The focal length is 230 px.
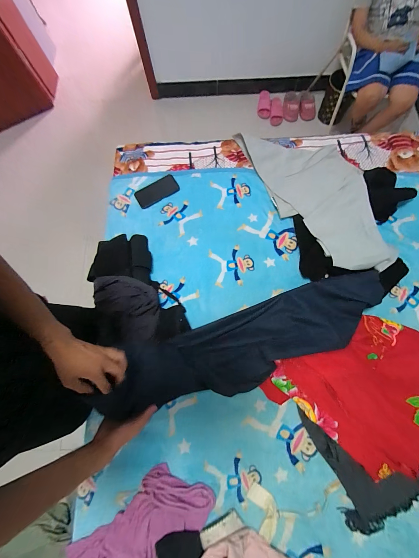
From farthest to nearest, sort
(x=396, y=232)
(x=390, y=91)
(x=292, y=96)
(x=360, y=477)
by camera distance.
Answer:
(x=292, y=96), (x=390, y=91), (x=396, y=232), (x=360, y=477)

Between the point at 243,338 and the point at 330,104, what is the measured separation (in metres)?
1.871

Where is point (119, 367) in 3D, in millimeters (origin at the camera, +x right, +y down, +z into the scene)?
(-182, 178, 458)

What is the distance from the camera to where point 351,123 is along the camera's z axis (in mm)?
1535

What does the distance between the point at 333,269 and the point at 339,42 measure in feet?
5.374

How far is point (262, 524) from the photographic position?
1.967ft

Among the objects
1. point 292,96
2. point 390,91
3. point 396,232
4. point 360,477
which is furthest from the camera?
point 292,96

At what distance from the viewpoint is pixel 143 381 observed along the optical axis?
0.613 m

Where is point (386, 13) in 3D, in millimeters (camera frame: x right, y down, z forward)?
(971, -1459, 1249)

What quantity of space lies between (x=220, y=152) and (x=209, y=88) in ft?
4.675

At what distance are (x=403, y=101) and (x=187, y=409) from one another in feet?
6.180

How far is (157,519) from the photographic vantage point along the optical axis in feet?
1.948

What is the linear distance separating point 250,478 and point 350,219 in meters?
0.824

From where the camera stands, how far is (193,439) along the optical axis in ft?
2.165

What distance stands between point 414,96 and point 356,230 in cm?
114.3

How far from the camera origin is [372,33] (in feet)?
4.339

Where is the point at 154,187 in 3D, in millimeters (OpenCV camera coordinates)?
(-216, -362, 901)

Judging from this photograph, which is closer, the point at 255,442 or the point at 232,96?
the point at 255,442

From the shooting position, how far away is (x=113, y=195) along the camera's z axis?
0.958 metres

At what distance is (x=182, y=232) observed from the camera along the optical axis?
835 mm

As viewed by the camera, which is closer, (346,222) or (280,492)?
(280,492)

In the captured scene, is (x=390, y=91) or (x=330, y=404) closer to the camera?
(x=330, y=404)

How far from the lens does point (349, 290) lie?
0.673 m
